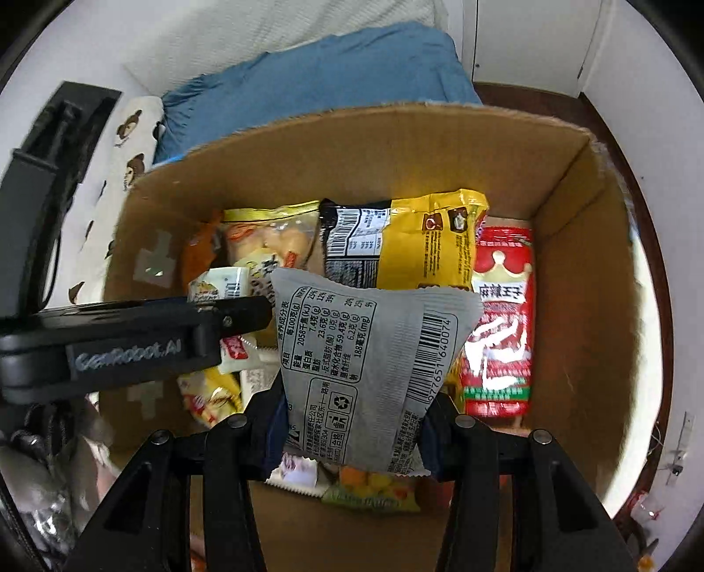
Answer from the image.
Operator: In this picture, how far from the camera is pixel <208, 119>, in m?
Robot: 0.728 m
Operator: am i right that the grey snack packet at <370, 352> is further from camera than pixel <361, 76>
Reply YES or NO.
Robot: NO
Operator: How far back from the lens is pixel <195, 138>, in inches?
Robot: 28.6 in
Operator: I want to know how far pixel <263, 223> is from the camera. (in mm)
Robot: 200 mm
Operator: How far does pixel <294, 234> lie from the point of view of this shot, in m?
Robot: 0.193 m
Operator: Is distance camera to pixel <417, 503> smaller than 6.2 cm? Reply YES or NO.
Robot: NO
